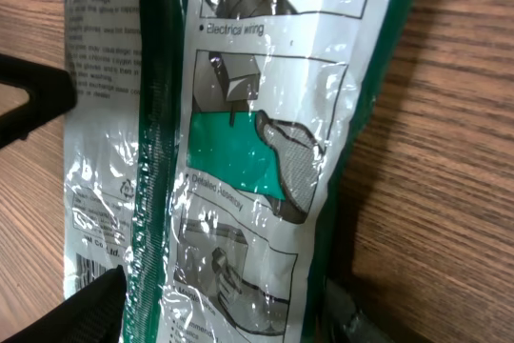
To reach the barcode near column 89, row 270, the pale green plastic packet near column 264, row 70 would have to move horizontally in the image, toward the left.
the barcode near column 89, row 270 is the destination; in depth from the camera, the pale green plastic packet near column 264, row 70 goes farther
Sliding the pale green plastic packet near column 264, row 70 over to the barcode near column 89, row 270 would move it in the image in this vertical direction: down.
